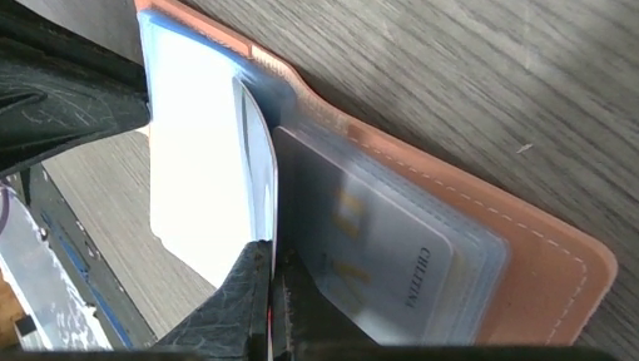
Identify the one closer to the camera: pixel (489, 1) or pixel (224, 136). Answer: Pixel (489, 1)
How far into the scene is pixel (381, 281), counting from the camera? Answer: Approximately 5.1 inches
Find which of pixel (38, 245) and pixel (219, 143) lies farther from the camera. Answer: Pixel (38, 245)
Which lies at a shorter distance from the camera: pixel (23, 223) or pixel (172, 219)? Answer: Pixel (172, 219)
